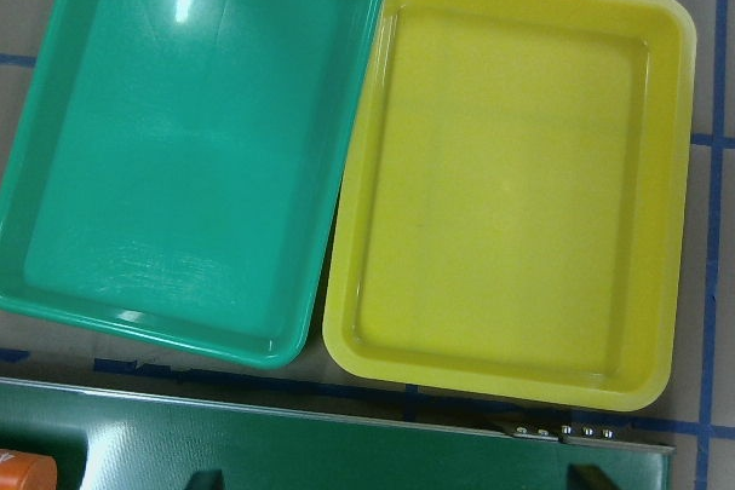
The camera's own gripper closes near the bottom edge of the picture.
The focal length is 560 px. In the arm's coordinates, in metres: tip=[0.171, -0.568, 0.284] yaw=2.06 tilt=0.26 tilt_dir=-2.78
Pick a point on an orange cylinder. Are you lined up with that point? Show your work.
Orange cylinder: at (6, 485)
Going straight down, the gripper lands at: (357, 406)
Error right in the picture ≈ -0.215 m
Error up in the picture ≈ -0.035 m
Picture right, in the arm's axes = (cos(yaw), sin(yaw)) = (cos(2.06), sin(2.06)) = (-0.470, 0.883)
Picture up, in the arm's axes = (-sin(yaw), cos(yaw)) = (-0.883, -0.470)
Move = error right × picture right + error up × picture up = -0.215 × (-0.470, 0.883) + (-0.035) × (-0.883, -0.470) = (0.132, -0.173) m
Target = tip + move = (0.171, -0.568) + (0.132, -0.173) = (0.303, -0.741) m
Length of the move = √(0.132² + (-0.173)²) = 0.218 m
Lined up (within 0.02 m)? 0.218 ≥ 0.02, so no
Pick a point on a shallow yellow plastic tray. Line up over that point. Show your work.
Shallow yellow plastic tray: at (507, 241)
Going straight down, the gripper lands at: (357, 406)
Error right in the picture ≈ 0.124 m
Error up in the picture ≈ 0.127 m
Picture right, in the arm's axes = (cos(yaw), sin(yaw)) = (cos(2.06), sin(2.06)) = (-0.470, 0.883)
Picture up, in the arm's axes = (-sin(yaw), cos(yaw)) = (-0.883, -0.470)
Move = error right × picture right + error up × picture up = 0.124 × (-0.470, 0.883) + 0.127 × (-0.883, -0.470) = (-0.170, 0.050) m
Target = tip + move = (0.171, -0.568) + (-0.170, 0.050) = (0.001, -0.518) m
Length of the move = √((-0.170)² + 0.050²) = 0.177 m
Already lined up (within 0.02 m)? 0.177 ≥ 0.02, so no
